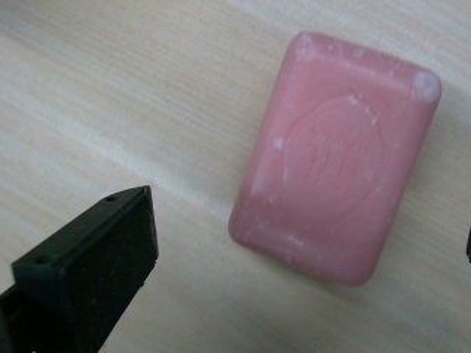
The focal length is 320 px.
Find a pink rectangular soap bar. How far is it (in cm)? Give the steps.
Location: (355, 100)
Edge pixels: (296, 266), (372, 50)
Size in pixels = √((372 - 296)² + (266 - 50)²) = 229 px
True size ≈ 7.4 cm
Depth = focal length × true size / size in pixels = 320 × 7.4 / 229 = 10.3 cm
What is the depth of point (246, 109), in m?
0.131
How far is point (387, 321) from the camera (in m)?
0.133
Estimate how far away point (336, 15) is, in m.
0.125
